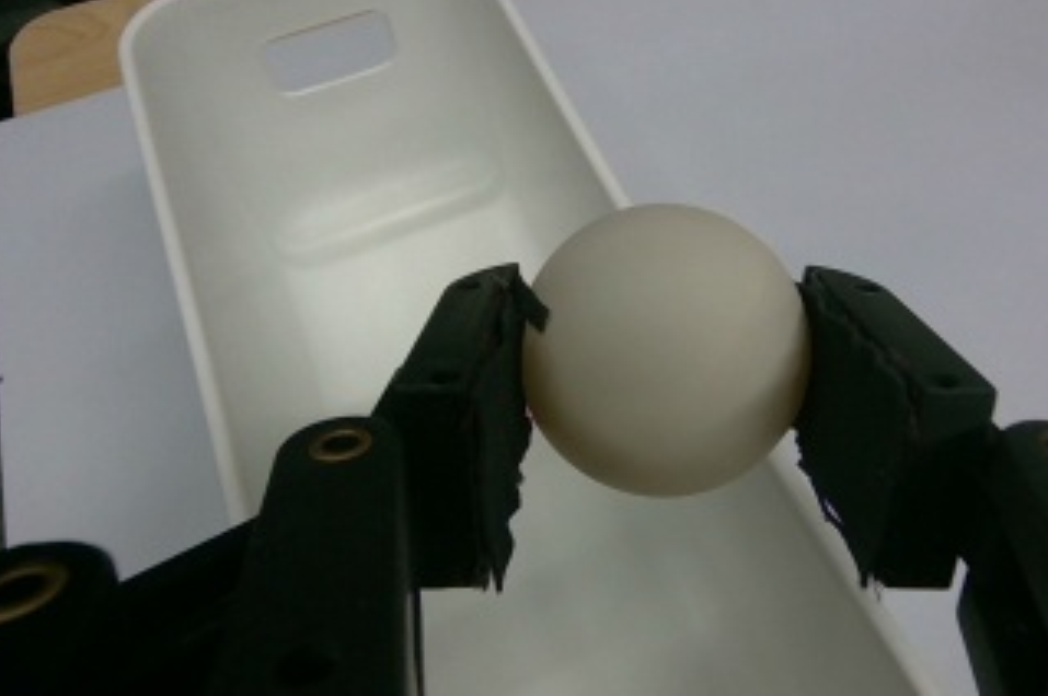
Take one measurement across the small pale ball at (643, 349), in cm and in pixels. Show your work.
Actual span ≈ 3.7 cm
Opposite edges: (524, 349), (806, 349)
Span in the image = 806 - 524 = 282 px
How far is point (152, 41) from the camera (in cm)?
19.0
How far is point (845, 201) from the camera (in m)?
0.28
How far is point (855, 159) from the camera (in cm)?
28.5
